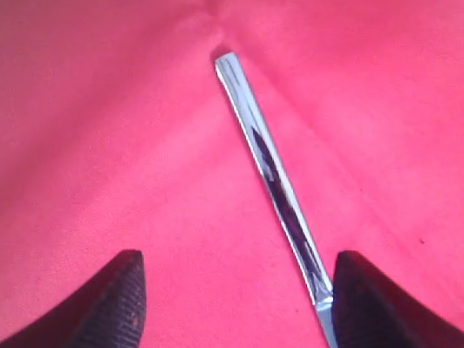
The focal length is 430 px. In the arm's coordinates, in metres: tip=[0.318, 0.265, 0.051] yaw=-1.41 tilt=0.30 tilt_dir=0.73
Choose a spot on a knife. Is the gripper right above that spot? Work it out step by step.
Knife: pixel (274, 188)
Spot straight below the gripper: (257, 221)
Offset right in the picture ≈ 0.006 m
Offset up in the picture ≈ 0.014 m
Picture right, in the arm's axes = (cos(yaw), sin(yaw)) = (cos(-1.41), sin(-1.41)) = (0.160, -0.987)
Picture up, in the arm's axes = (-sin(yaw), cos(yaw)) = (0.987, 0.160)
Move = offset right · picture right + offset up · picture up = 0.006 · (0.160, -0.987) + 0.014 · (0.987, 0.160) = (0.015, -0.004) m
New position = tip + move = (0.318, 0.265) + (0.015, -0.004) = (0.333, 0.261) m
Length of the move = √(0.015² + (-0.004)²) = 0.016 m
Lined up (within 0.02 m)? 0.016 < 0.02, so yes
